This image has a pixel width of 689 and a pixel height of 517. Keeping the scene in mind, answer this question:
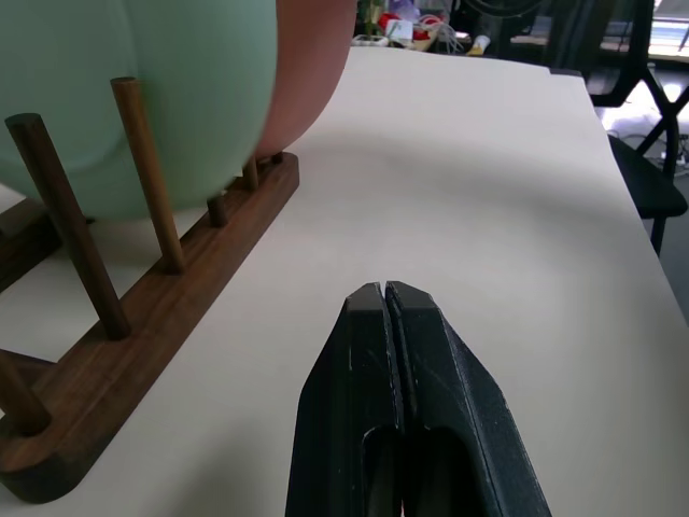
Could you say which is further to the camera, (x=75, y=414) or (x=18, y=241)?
(x=18, y=241)

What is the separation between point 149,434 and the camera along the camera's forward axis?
0.14m

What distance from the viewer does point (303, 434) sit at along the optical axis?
0.06m

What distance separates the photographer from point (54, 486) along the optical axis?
0.12 metres

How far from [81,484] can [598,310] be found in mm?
215

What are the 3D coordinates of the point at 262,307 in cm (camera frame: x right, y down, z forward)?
(-3.7, 2.2, 19.2)

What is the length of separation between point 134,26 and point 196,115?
0.101 ft

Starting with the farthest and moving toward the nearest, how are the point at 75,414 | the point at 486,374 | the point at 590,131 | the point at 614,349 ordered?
the point at 590,131 → the point at 614,349 → the point at 75,414 → the point at 486,374

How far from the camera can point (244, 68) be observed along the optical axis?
0.472 ft

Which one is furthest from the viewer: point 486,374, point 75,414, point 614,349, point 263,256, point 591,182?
point 591,182

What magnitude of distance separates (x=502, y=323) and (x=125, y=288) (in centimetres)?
17.4

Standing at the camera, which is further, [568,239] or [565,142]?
[565,142]

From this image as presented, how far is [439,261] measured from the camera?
22.1 centimetres

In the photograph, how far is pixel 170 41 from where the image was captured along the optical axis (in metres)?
0.13

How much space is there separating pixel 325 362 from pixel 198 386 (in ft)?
0.35

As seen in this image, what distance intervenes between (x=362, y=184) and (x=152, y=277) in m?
0.15

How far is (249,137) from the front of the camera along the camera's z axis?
0.16 meters

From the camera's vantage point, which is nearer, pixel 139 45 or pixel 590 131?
pixel 139 45

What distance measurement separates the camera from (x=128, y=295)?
167mm

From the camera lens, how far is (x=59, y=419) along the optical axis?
4.91 inches

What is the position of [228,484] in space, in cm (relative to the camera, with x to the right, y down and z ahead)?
(-3.5, 6.9, 13.0)

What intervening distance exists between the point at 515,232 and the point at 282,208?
13.8 cm

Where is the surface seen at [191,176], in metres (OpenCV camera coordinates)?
(-0.059, -0.032, 0.163)
